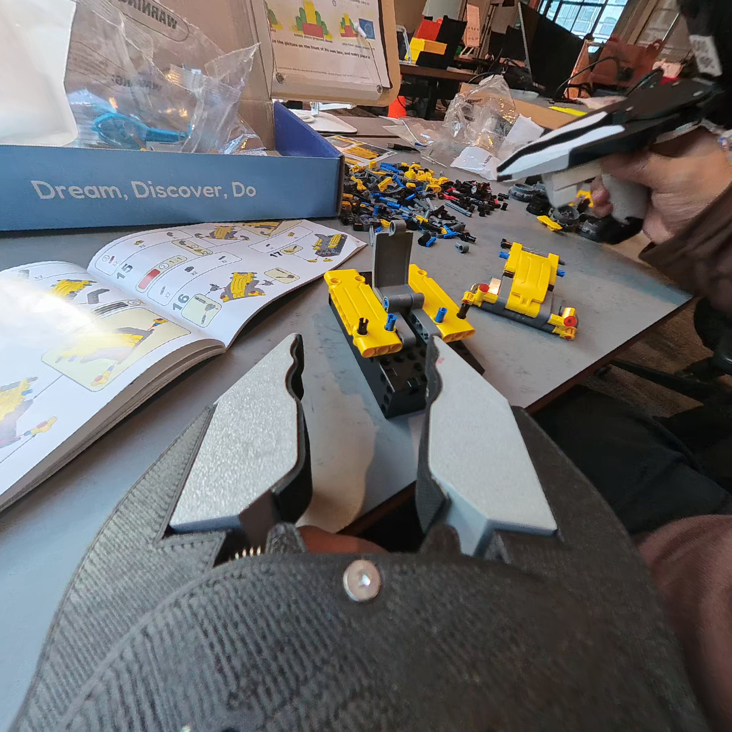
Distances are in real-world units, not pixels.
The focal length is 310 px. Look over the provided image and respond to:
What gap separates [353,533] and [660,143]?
1.324 feet

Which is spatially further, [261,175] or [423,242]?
[423,242]

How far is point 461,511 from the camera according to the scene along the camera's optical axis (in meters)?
0.07

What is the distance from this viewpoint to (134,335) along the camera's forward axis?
154 millimetres

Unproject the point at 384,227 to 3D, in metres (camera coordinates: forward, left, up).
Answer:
(0.329, -0.020, 0.148)

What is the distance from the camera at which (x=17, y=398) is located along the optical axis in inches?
5.11

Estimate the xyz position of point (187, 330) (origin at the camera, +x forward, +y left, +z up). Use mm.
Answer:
(168, 98, 20)

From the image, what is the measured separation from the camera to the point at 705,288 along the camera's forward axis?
302 mm

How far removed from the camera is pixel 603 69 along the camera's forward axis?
9.158 feet

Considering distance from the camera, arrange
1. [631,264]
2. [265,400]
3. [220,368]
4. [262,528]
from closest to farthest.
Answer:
[262,528], [265,400], [220,368], [631,264]

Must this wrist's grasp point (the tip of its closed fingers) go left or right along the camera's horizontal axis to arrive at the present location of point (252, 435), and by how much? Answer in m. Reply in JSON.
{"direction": "left", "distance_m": 0.030}

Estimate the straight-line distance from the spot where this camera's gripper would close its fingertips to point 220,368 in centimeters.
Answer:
8.7

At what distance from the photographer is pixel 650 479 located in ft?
0.83

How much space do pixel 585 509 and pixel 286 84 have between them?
616mm

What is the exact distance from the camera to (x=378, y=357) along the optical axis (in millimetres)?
164

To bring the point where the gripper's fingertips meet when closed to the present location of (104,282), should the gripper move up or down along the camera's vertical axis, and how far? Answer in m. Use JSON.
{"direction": "up", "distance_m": 0.037}

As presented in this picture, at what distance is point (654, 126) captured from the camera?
250 millimetres

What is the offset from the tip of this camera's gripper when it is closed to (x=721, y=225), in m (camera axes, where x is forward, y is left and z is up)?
(0.115, -0.310, 0.107)

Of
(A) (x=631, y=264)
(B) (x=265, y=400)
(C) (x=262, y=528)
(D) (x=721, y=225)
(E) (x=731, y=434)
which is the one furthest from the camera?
(E) (x=731, y=434)

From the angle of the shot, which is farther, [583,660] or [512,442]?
[512,442]

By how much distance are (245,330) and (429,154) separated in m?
0.51

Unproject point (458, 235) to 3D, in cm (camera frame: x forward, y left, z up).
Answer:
(34.1, -10.3, 14.5)

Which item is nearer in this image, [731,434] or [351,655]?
[351,655]

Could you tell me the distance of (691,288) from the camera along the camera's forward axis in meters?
0.32

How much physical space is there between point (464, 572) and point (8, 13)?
302 mm

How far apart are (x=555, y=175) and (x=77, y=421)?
41.6 centimetres

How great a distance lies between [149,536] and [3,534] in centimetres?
10.6
